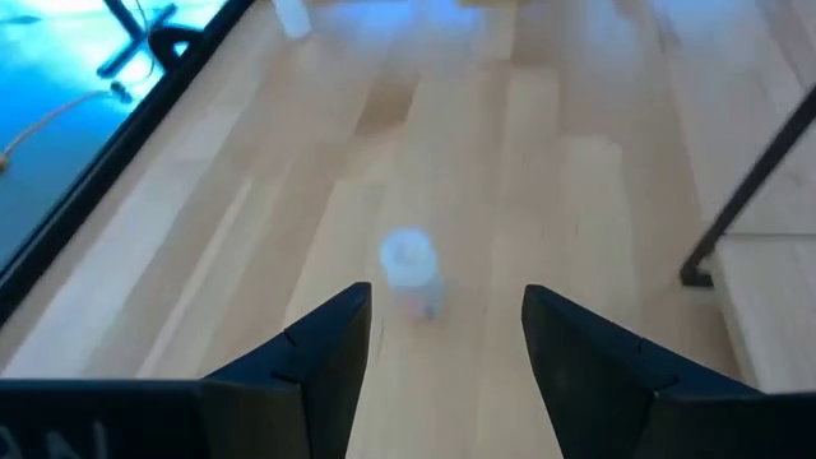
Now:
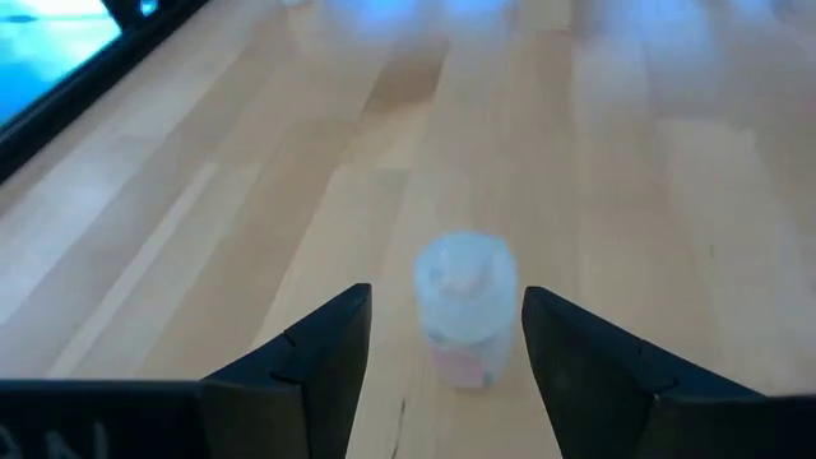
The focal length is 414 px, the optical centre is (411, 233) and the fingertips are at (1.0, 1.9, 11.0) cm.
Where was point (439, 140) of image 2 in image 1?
[408, 157]
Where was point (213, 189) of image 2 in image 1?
[251, 201]
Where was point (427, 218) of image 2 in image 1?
[398, 218]
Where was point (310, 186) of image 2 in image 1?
[317, 197]
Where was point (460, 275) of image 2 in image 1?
[409, 249]
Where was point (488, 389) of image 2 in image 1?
[434, 322]
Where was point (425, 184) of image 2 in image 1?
[398, 192]
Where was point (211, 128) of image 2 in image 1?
[243, 151]
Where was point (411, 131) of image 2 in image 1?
[389, 150]
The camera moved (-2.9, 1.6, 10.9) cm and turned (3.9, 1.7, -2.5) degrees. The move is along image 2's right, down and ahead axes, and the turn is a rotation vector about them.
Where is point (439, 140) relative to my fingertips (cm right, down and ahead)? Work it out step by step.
Match in image 1: (408, 157)
Lens distortion: small
Without the rotation = (408, 157) rotated by (-3.9, -1.7, 2.5) degrees = (398, 185)
Parallax in y = 185 - 140 = 45 px
Pixels from centre = 185 - 233 = -48 px
Depth = (focal length * move down - pixels from centre * move ahead) / parallax = (414 * 1.6 - (-48) * 10.9) / 45 = (662.4 - (-523.2)) / 45 = 1185.6 / 45 = 26.3 cm
Right of the camera = (x - centre x) * depth / focal length = (439 - 411) * 26.3 / 414 = 1.8 cm
Down from the camera = (y - centre y) * depth / focal length = (140 - 233) * 26.3 / 414 = -5.9 cm
From the fingertips = (right, down, depth) - fingertips = (1.8, -5.9, 26.3) - (1.0, 1.9, 11.0) = (0.8, -7.8, 15.3) cm
Between the fingers? no
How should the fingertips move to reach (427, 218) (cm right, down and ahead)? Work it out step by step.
Match in image 1: (398, 218)
Lens distortion: small
Without the rotation = (398, 218) rotated by (-3.9, -1.7, 2.5) degrees = (386, 245)
Parallax in x = 386 - 427 = -41 px
Pixels from centre = 386 - 411 = -25 px
Depth = (focal length * move right - pixels from centre * move ahead) / parallax = (414 * (-2.9) - (-25) * 10.9) / (-41) = (-1200.6 - (-272.5)) / (-41) = -928.1 / (-41) = 22.6 cm
Right of the camera = (x - centre x) * depth / focal length = (427 - 411) * 22.6 / 414 = 0.9 cm
Down from the camera = (y - centre y) * depth / focal length = (218 - 233) * 22.6 / 414 = -0.8 cm
From the fingertips = (right, down, depth) - fingertips = (0.9, -0.8, 22.6) - (1.0, 1.9, 11.0) = (-0.1, -2.7, 11.6) cm
Between the fingers? no
